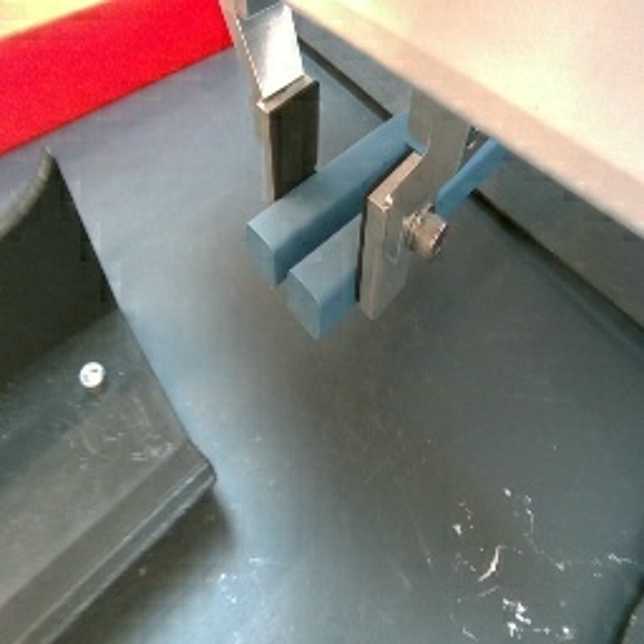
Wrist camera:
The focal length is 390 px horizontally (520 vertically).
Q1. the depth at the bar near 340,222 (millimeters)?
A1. 147

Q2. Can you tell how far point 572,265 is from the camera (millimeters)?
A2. 220

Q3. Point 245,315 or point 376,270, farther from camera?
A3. point 245,315

